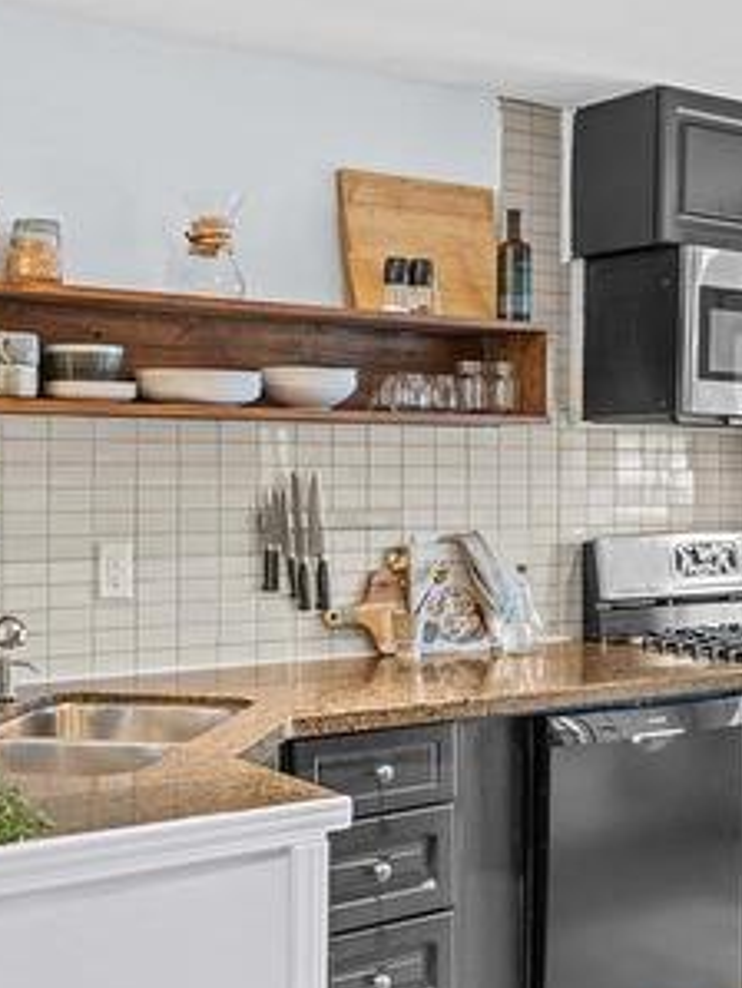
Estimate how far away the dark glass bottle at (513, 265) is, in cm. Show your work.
Edges: (515, 207), (515, 322)
Real span across the line of sight ≈ 29.0 cm
Span in pixels = 322 − 207 = 115 px
Focal length ≈ 1410 px
Depth = focal length × real span / span in pixels = 1410 × 29.0 / 115 = 355.6 cm
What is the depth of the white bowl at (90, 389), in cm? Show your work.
Edges: (44, 390), (137, 391)
Real span across the line of sight ≈ 19.3 cm
Span in pixels = √((137 − 44)² + (391 − 390)²) = 93 px
Depth = focal length × real span / span in pixels = 1410 × 19.3 / 93 = 292.6 cm
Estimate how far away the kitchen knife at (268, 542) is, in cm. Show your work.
Edges: (269, 491), (268, 593)
Real span across the line of sight ≈ 24.7 cm
Span in pixels = √((269 − 268)² + (593 − 491)²) = 102 px
Depth = focal length × real span / span in pixels = 1410 × 24.7 / 102 = 341.4 cm
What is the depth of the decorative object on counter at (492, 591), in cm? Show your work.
Edges: (476, 531), (517, 652)
Real span across the line of sight ≈ 33.0 cm
Span in pixels = √((517 − 476)² + (652 − 531)²) = 128 px
Depth = focal length × real span / span in pixels = 1410 × 33.0 / 128 = 363.5 cm
